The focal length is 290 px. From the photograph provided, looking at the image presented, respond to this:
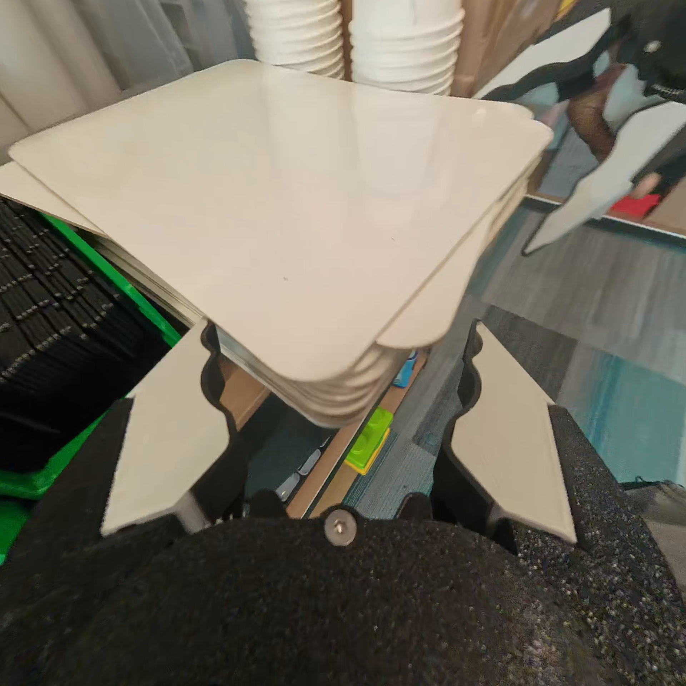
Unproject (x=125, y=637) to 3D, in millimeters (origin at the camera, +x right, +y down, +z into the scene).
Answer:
(-30, 41, 40)

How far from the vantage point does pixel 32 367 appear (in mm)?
139

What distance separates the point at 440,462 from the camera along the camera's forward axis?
0.075 meters

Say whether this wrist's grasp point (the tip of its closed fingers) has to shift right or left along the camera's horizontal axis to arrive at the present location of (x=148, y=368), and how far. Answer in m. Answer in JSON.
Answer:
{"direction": "left", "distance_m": 0.122}

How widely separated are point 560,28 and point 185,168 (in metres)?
0.267

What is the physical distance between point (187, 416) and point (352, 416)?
0.227ft

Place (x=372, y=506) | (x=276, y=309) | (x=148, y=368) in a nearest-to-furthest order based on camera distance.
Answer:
(x=276, y=309) < (x=148, y=368) < (x=372, y=506)

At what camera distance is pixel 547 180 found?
6.193ft

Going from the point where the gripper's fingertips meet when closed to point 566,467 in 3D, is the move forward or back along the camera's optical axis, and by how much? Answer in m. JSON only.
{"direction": "back", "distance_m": 0.086}

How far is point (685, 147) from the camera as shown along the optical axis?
16.0 cm

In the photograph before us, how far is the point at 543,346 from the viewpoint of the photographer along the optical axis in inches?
57.89

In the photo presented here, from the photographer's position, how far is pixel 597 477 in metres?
0.065

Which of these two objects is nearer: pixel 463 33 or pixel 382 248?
pixel 382 248

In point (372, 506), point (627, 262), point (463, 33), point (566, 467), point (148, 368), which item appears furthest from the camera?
point (627, 262)

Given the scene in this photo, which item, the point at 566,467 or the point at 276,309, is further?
the point at 276,309

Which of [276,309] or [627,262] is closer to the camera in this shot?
[276,309]

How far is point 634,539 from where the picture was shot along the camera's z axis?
54 millimetres

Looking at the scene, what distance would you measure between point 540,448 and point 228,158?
21.9cm

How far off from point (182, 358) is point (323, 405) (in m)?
0.056

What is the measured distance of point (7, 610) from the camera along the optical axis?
0.148 ft

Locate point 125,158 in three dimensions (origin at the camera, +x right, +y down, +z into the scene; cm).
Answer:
(-14.4, -12.2, 19.1)

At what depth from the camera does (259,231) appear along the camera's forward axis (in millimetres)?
144

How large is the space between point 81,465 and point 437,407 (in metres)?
1.405

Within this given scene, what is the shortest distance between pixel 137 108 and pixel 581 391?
1739 mm

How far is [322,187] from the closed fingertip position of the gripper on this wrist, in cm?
7.4

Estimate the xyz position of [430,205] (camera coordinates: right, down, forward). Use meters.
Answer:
(0.044, -0.069, 0.145)

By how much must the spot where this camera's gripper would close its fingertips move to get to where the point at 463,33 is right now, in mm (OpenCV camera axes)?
(107, -261, 103)
